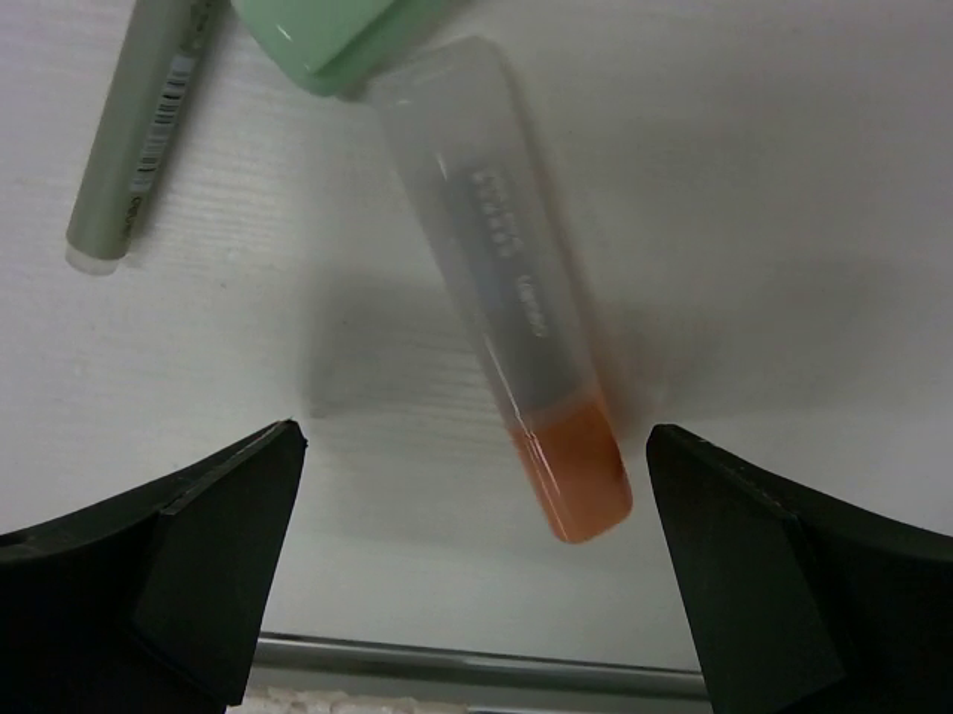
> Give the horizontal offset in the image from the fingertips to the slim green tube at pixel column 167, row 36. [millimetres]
Left: 54 mm.
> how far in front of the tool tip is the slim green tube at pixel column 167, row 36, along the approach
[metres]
0.028 m.
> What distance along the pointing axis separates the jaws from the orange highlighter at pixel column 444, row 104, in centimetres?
2.6 cm.
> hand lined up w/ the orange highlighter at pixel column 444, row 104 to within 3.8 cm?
No.
